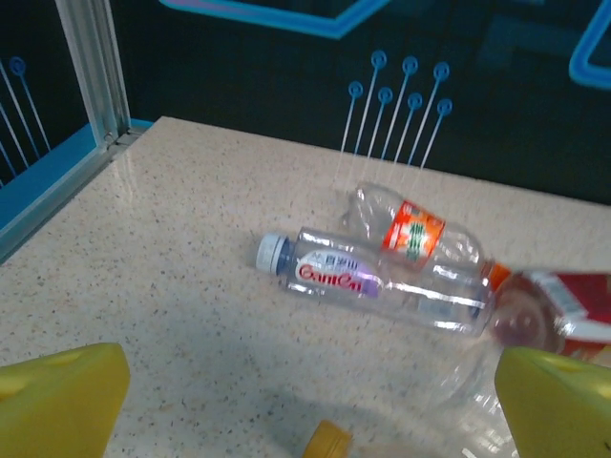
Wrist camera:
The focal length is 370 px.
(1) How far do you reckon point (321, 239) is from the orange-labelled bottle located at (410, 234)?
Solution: ~3.3 inches
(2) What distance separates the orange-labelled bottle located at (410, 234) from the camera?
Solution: ~12.6 inches
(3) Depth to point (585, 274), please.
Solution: ~11.1 inches
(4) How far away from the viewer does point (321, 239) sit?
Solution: ~11.5 inches
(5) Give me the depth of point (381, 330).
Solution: ~11.8 inches
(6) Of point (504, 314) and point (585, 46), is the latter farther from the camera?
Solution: Yep
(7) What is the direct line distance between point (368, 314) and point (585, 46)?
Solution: ~14.6 inches
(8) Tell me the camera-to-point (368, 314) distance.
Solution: ~11.9 inches
